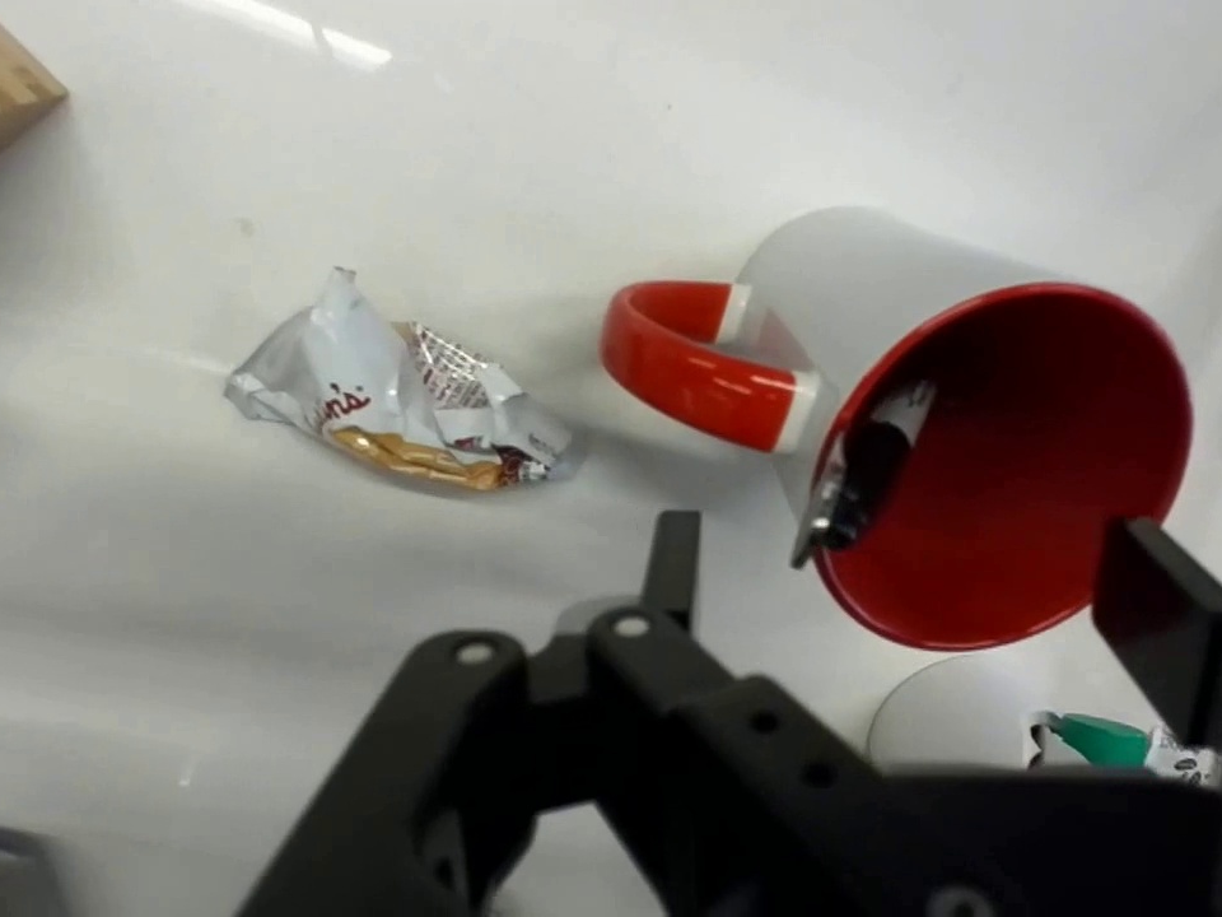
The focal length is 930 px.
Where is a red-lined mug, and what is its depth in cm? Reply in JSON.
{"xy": [868, 307], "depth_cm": 20.3}
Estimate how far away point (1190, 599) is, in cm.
13.2
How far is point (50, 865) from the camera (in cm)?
31.6
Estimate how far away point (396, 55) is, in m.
0.234
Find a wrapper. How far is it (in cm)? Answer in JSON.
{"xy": [365, 380], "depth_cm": 23.0}
